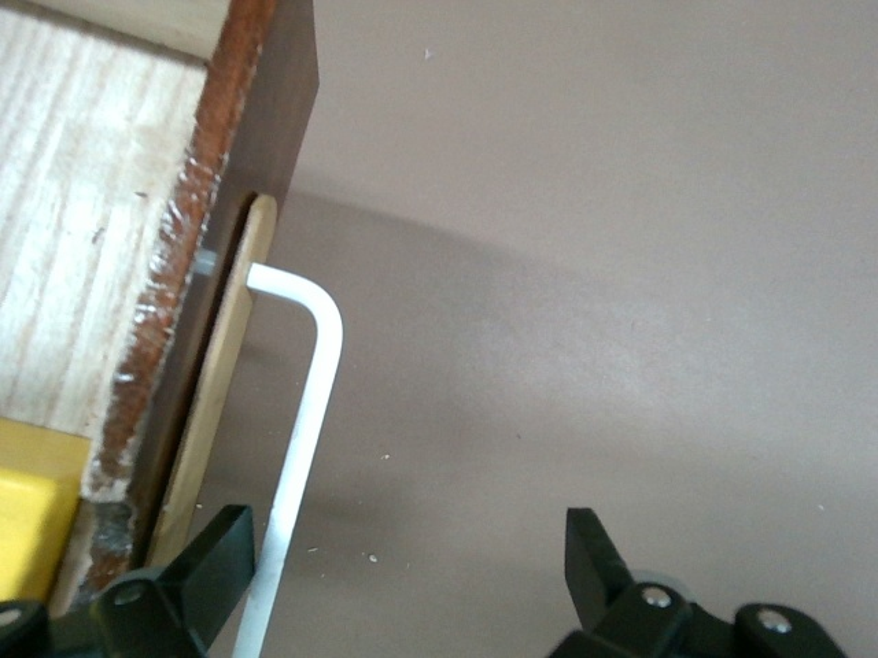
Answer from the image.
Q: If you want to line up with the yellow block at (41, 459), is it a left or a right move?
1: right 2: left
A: 2
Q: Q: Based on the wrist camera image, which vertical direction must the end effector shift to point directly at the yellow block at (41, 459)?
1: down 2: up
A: 2
